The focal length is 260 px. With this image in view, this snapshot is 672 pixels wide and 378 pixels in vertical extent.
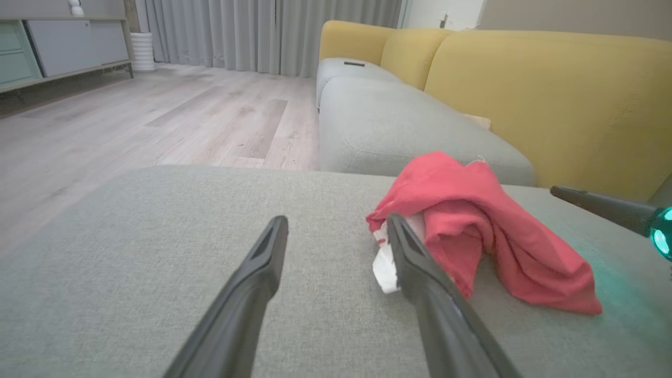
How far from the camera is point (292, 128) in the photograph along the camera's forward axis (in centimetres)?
166.4

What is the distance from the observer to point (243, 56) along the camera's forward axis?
10.582 ft

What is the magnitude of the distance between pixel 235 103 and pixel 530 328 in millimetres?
2196

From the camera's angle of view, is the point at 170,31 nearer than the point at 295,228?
No

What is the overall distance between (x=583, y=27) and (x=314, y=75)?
295.1cm

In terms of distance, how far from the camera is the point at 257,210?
30.3 centimetres

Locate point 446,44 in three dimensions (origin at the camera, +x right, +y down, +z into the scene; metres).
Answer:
(0.584, -0.825, 1.330)

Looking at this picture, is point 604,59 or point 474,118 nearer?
point 604,59

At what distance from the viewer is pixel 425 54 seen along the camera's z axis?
4.993ft

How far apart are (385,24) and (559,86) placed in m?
3.127

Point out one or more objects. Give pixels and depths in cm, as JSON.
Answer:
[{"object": "red garment", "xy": [472, 231], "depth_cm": 19.6}]

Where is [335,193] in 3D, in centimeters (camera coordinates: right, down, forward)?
(-0.1, -1.0, 35.6)

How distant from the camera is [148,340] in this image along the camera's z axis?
0.169 metres

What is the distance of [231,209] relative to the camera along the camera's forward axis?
0.299 m

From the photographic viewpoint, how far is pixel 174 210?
291mm

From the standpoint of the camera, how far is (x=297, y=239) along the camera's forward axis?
26.4 cm

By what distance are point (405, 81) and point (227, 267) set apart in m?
1.896
